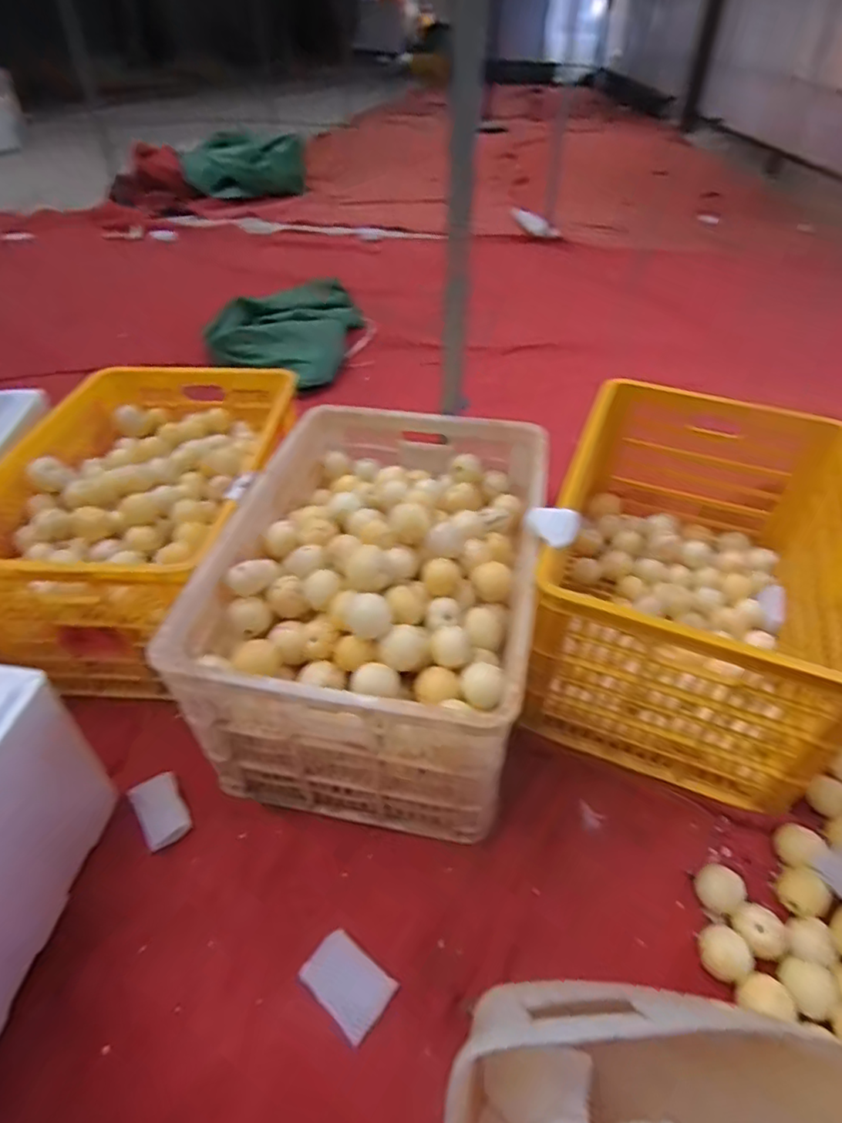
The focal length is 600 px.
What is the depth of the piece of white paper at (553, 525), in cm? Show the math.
Edges: (526, 524), (581, 524)
Physical span ≈ 7.2 cm
Apparent span = 581 − 526 = 55 px
Depth = focal length × physical span / apparent span = 600 × 7.2 / 55 = 78.5 cm
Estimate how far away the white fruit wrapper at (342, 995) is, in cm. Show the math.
Edges: (312, 953), (379, 1019)
Physical span ≈ 11.0 cm
Apparent span = √((379 − 312)² + (1019 − 953)²) = 94 px
Depth = focal length × physical span / apparent span = 600 × 11.0 / 94 = 70.2 cm
